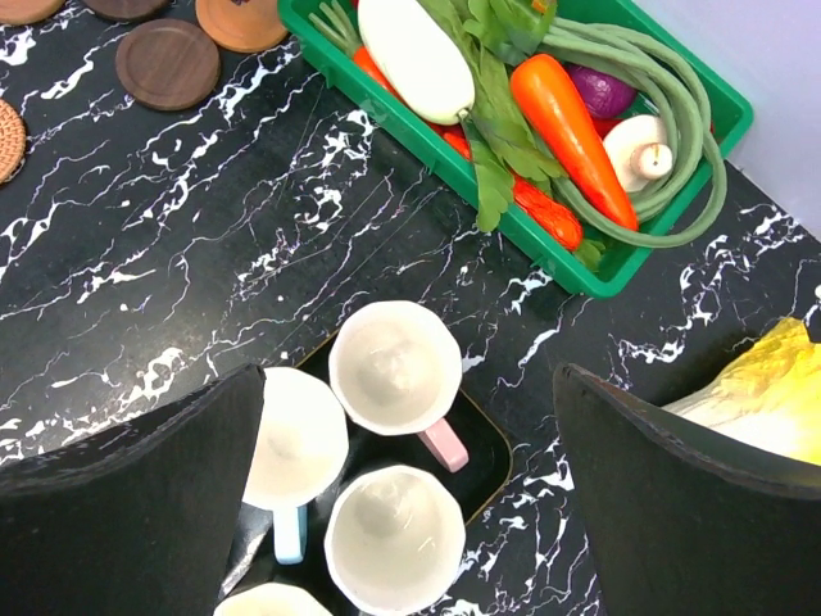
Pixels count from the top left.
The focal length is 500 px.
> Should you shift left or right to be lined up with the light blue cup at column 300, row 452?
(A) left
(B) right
A
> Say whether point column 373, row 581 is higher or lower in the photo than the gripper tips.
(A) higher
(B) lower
B
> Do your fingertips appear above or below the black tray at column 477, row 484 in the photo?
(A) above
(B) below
A
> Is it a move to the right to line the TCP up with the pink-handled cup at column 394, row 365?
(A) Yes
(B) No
B
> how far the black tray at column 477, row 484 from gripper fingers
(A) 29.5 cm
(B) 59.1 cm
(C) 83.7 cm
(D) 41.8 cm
A
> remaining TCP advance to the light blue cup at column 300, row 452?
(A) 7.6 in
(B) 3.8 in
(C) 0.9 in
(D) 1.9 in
D
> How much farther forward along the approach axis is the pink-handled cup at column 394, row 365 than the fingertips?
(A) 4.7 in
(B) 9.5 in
A
